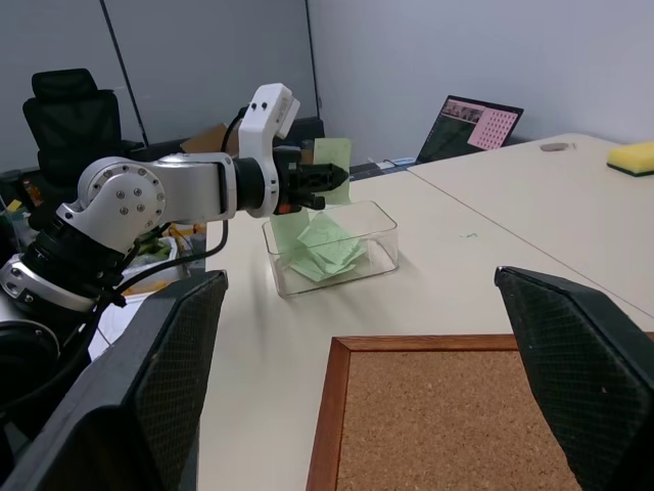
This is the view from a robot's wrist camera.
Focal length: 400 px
what depth is point (602, 356) at
(Unit: centimeters)
6.4cm
distance from camera to point (208, 289)? (Unit: centimeters)
8.8cm
If you stretched a string from point (602, 356) straight to point (208, 289), how long would it be? (Unit: centimeters)
7.5cm
farther from camera: point (562, 139) than point (180, 326)? Return a boolean.
true
What distance is point (542, 244) from the camera at? (Unit: centimeters)
46.7cm
Range to point (458, 135)? (Unit: centimeters)
106.8cm
Depth reading at point (309, 246)? (Unit: centimeters)
50.7cm
